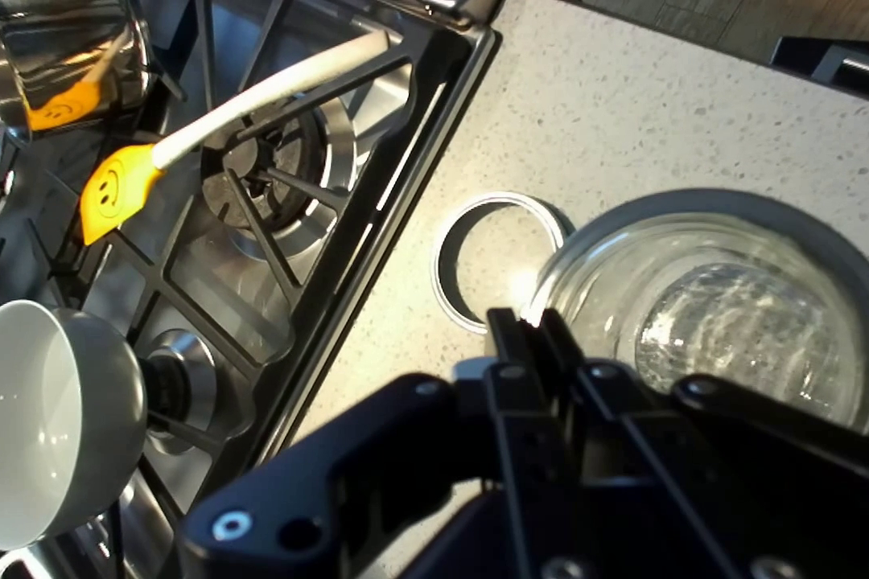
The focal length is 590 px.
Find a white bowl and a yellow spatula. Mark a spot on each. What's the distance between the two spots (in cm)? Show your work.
White bowl: pixel (117, 402), depth ≈ 42.1 cm
Yellow spatula: pixel (121, 194), depth ≈ 48.5 cm
Gap across the image ≈ 16.2 cm
Depth gap = 48.5 - 42.1 = 6.4 cm
Total distance = √(gap across the image² + depth gap²) = √(16.2² + 6.4²) = 17.4 cm
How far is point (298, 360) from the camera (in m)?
0.406
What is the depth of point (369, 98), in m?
0.455
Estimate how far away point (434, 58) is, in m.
0.361
